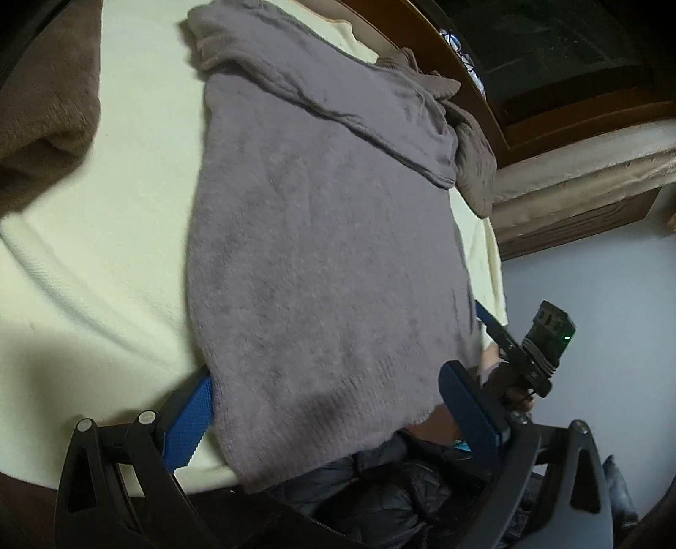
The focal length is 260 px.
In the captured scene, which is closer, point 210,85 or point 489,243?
point 210,85

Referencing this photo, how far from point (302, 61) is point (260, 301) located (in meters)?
0.253

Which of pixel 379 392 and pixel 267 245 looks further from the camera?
pixel 379 392

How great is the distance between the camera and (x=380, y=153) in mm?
251

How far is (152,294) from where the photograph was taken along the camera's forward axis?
93 mm

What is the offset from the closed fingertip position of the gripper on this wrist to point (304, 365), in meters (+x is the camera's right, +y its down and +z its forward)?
(-0.015, 0.011, 0.012)

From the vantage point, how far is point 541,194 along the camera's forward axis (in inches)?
27.23

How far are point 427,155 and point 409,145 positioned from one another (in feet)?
0.176

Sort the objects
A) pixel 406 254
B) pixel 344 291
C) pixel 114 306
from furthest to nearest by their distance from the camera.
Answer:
pixel 406 254, pixel 344 291, pixel 114 306

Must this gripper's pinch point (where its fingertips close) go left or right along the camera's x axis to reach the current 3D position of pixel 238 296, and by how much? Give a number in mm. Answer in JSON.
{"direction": "left", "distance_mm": 45}

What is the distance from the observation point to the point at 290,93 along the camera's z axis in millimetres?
165

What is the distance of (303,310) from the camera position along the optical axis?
0.148 metres

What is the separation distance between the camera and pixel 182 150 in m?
0.112

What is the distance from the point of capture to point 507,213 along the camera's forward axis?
82.1cm

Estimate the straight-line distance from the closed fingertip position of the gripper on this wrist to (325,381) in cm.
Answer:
3.2

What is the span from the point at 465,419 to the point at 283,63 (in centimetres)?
27.3

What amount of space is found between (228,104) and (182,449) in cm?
18.6

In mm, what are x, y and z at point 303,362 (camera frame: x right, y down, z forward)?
(-16, 44, 143)

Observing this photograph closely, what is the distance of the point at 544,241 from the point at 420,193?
5.294 ft

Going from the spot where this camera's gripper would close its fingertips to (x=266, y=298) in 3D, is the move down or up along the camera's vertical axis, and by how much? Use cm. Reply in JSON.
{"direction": "up", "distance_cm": 2.8}

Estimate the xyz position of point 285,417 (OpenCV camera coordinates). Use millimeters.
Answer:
(-25, 73, 128)

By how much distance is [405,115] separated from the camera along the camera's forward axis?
33.4cm

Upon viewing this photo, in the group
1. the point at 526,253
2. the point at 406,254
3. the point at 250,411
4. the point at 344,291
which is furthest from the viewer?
the point at 526,253

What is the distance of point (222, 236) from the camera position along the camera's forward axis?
0.121m

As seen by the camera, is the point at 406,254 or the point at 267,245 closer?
the point at 267,245

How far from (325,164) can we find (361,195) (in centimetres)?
4.1

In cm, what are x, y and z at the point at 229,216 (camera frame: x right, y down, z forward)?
(-5.3, -3.5, 12.5)
